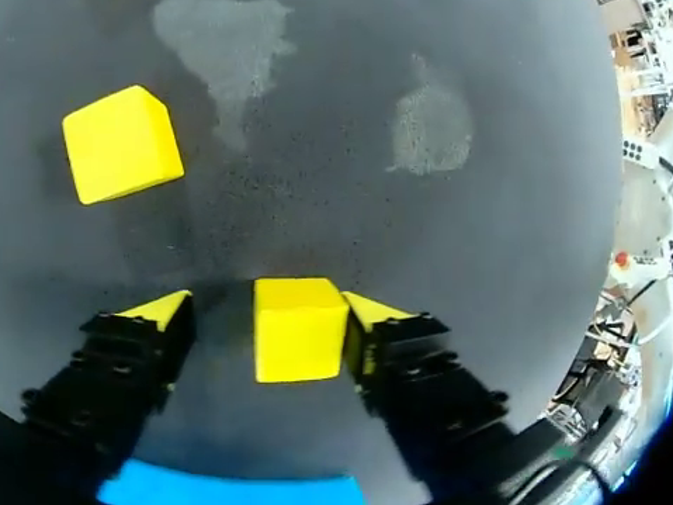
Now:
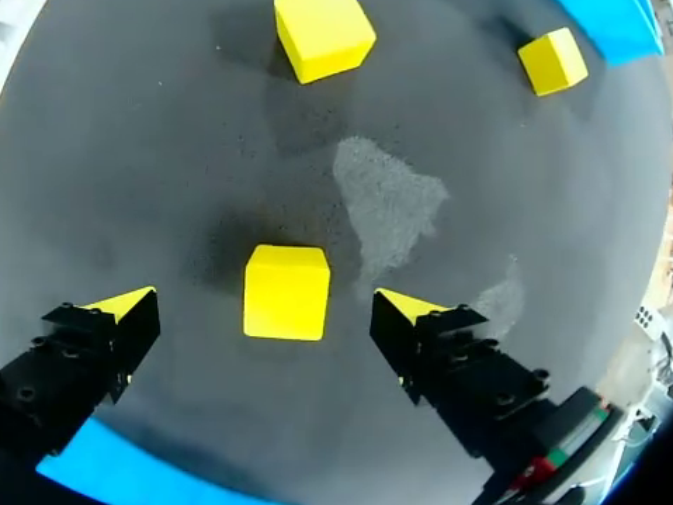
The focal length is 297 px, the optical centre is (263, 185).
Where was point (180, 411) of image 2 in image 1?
hidden
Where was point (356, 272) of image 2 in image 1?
[212, 117]
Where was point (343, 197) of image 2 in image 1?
[173, 48]
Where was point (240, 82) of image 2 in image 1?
[69, 4]
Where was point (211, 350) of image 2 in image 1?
[104, 277]
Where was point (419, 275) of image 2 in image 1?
[295, 97]
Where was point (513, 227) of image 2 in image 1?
[397, 26]
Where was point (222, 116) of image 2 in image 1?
[58, 34]
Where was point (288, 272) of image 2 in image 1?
[102, 103]
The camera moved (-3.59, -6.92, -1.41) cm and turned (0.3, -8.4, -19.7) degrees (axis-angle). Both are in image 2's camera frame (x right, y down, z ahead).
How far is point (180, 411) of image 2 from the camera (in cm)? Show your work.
Same point in image 1: hidden, so can't triangulate
Depth by eye ≈ 14.1 cm
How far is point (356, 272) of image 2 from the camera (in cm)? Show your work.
Same point in image 1: (212, 117)
Lens distortion: small
Corrected for the turn = (212, 117) rotated by (-0.3, 8.4, 19.7) degrees = (280, 113)
Shift in y = 113 − 272 = -159 px
Pixels from centre = 113 − 185 = -72 px
Depth = (focal length × move down − pixels from centre × move ahead) / shift = (297 × (-6.92) − (-72) × (-1.41)) / (-159) = (-2055.24 − 101.52) / (-159) = -2156.76 / (-159) = 13.6 cm
